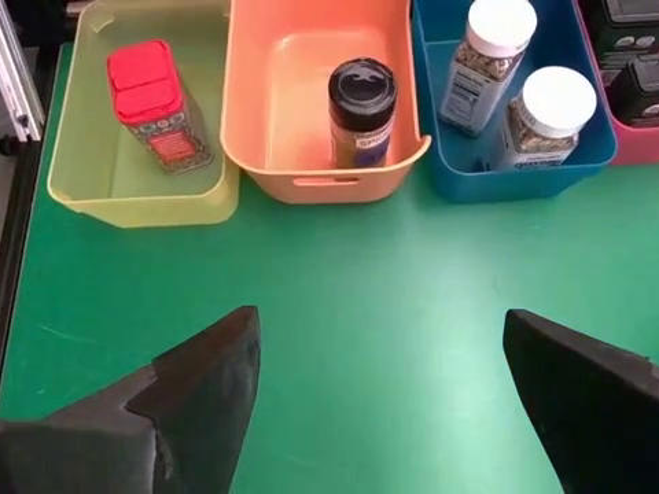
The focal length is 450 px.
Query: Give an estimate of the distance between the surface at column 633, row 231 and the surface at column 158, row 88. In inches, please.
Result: Roughly 15.1 in.
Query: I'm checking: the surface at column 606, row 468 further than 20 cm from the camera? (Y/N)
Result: N.
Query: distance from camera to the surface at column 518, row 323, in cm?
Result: Roughly 9.9 cm.
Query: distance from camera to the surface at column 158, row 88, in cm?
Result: Roughly 31.8 cm.
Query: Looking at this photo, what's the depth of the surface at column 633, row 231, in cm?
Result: Roughly 35.4 cm.
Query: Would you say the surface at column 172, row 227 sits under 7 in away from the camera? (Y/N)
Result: N.
